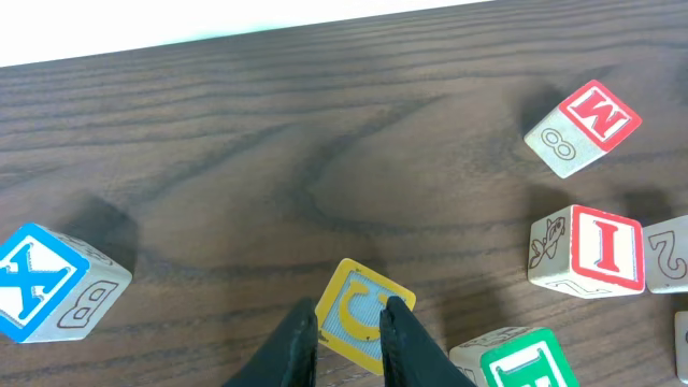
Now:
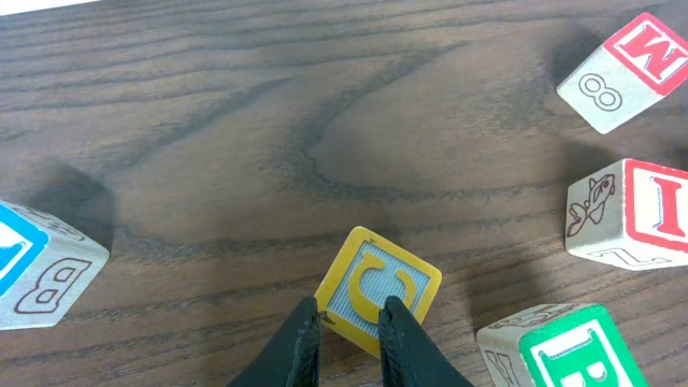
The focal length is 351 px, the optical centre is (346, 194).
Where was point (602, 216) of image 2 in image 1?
[555, 252]
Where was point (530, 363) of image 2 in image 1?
[488, 377]
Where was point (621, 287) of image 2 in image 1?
[575, 313]
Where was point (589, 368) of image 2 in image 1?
[537, 381]
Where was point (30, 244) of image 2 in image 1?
[74, 269]
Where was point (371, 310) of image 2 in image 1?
[359, 329]
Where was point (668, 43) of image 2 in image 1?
[611, 107]
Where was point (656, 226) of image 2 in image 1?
[596, 262]
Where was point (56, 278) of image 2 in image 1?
[90, 298]
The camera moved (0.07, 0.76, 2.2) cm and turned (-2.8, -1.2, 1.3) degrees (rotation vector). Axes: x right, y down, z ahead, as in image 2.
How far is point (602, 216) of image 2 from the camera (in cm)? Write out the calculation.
In image 1: (555, 252)
Lens distortion: small
Without the rotation = (555, 252) rotated by (2.8, 1.2, -1.3) degrees = (565, 230)
Shift in x = 565 - 602 = -37 px
Pixels from centre = 565 - 346 = 219 px
Depth = (focal length · move right - pixels from centre · move ahead) / shift = (351 · 0.07 - 219 · 2.2) / (-37) = (24.57 - 481.8) / (-37) = -457.23 / (-37) = 12.4 cm
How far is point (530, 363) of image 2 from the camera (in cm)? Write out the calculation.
In image 1: (488, 377)
Lens distortion: small
Without the rotation = (488, 377) rotated by (2.8, 1.2, -1.3) degrees = (497, 354)
Shift in x = 497 - 530 = -33 px
Pixels from centre = 497 - 346 = 151 px
Depth = (focal length · move right - pixels from centre · move ahead) / shift = (351 · 0.07 - 151 · 2.2) / (-33) = (24.57 - 332.2) / (-33) = -307.63 / (-33) = 9.3 cm
